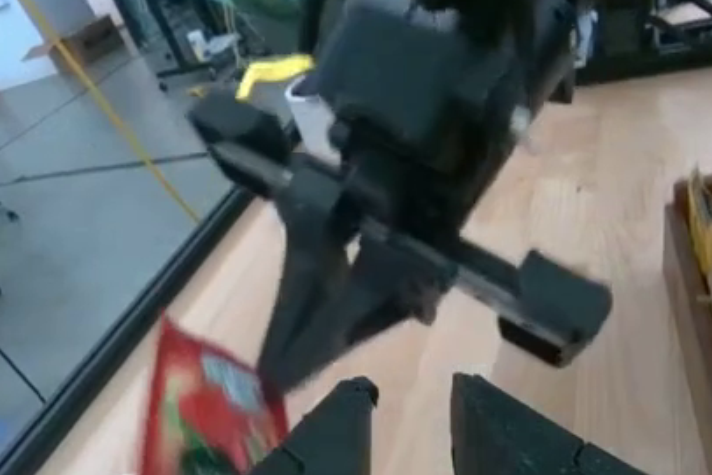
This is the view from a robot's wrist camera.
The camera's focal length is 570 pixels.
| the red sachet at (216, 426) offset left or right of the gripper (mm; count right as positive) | -52 |
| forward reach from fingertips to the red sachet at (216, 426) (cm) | 5.2 |
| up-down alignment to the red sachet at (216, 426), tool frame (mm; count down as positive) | 42 |
